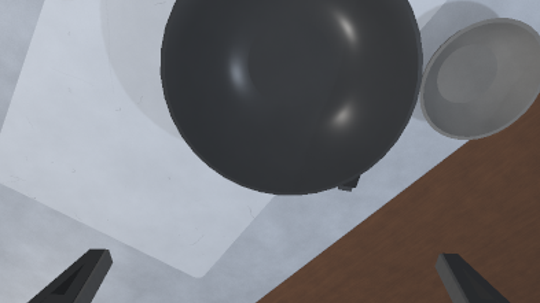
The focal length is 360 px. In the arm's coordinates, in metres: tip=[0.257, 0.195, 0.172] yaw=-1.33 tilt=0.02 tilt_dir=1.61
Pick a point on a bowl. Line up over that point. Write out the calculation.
Bowl: pixel (291, 65)
Spot straight below the gripper: (283, 73)
Offset right in the picture: about 0.007 m
Offset up in the picture: about 0.007 m
Picture right, in the arm's axes = (cos(yaw), sin(yaw)) = (cos(-1.33), sin(-1.33)) = (0.238, -0.971)
Picture up, in the arm's axes = (-sin(yaw), cos(yaw)) = (0.971, 0.238)
Move = offset right * picture right + offset up * picture up = 0.007 * (0.238, -0.971) + 0.007 * (0.971, 0.238) = (0.008, -0.005) m
Target = tip + move = (0.257, 0.195) + (0.008, -0.005) = (0.265, 0.190) m
Length of the move = sqrt(0.008^2 + (-0.005)^2) = 0.009 m
Lined up already (within 0.02 m)? 0.009 < 0.02, so yes
